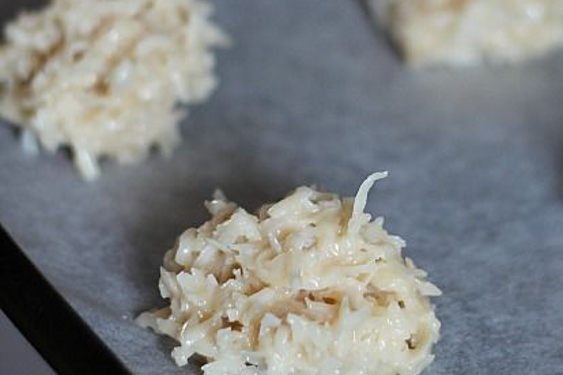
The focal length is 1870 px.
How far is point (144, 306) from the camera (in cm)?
31.7
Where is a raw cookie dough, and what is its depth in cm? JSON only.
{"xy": [295, 295], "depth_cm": 30.9}
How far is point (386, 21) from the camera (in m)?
0.39
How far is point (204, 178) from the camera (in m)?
0.35
